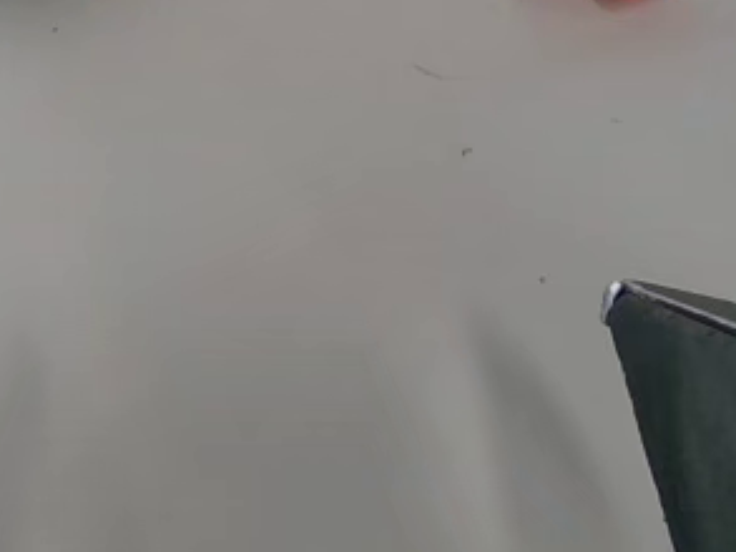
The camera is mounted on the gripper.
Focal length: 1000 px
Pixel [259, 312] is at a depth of 0.146 m.
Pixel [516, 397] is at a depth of 0.144 m.
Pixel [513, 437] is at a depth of 0.142 m.
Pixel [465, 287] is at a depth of 0.153 m.
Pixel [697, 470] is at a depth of 0.092 m.
